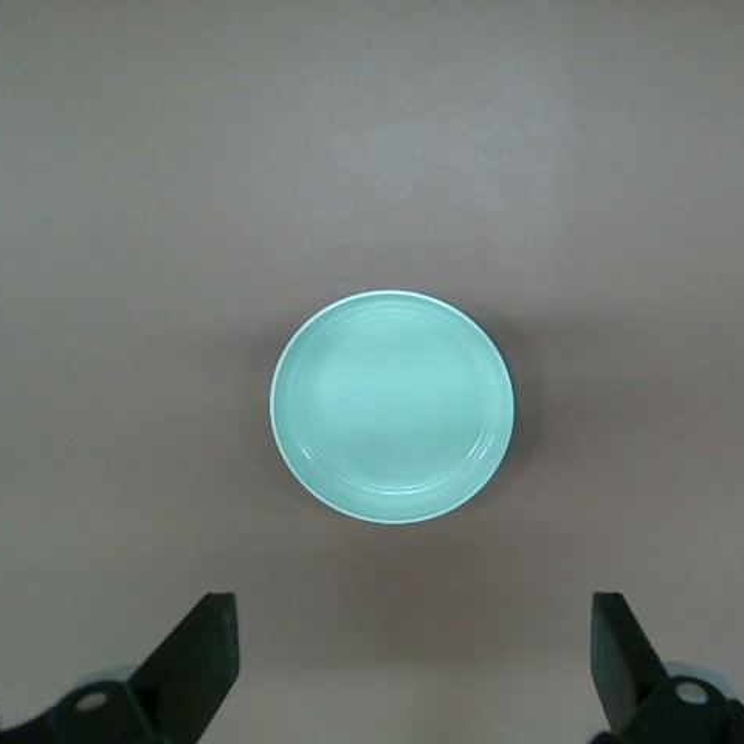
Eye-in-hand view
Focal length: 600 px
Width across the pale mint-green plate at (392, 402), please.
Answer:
19.8 cm
